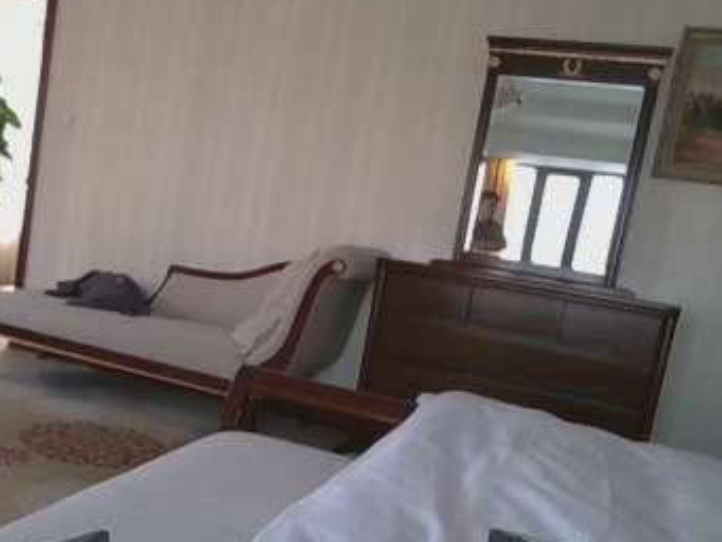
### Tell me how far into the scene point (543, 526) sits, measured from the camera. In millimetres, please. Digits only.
1111

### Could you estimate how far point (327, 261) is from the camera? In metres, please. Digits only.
3.25

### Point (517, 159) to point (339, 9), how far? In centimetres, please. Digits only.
108

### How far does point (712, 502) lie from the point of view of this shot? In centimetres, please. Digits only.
136

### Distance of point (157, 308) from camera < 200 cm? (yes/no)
No

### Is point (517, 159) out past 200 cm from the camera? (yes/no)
Yes

